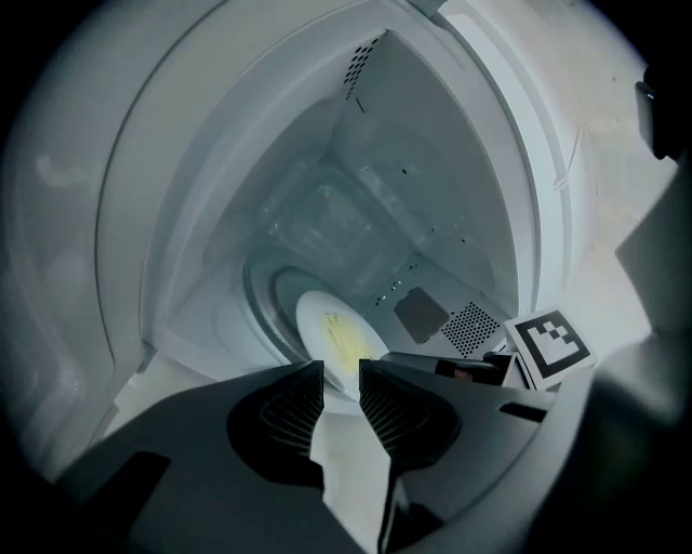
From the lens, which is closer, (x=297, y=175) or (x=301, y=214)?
(x=297, y=175)

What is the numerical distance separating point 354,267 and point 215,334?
0.971 feet

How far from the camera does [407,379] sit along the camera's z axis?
0.230ft

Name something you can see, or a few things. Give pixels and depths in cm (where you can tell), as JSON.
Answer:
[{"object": "microwave", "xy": [433, 163]}, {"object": "plate", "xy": [327, 328], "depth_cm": 16.6}]

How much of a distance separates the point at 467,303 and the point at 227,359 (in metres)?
0.305

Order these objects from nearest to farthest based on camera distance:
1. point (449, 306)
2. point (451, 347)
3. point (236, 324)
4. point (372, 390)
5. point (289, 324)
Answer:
point (372, 390) → point (236, 324) → point (289, 324) → point (451, 347) → point (449, 306)

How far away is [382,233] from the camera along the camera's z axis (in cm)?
33.9

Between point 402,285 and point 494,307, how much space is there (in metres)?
0.190

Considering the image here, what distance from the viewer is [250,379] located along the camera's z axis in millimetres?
67

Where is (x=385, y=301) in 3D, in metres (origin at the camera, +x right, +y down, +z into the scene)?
(0.089, 0.049, 0.362)

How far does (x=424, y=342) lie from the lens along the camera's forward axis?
24.1 centimetres

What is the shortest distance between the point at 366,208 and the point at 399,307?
212mm

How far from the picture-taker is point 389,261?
0.369 m

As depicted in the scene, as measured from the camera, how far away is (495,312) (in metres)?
0.178

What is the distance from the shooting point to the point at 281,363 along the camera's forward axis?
0.393 ft

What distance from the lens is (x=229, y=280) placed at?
12.9cm

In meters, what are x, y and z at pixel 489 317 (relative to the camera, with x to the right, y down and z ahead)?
(0.202, 0.053, 0.184)

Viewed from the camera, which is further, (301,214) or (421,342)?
(301,214)
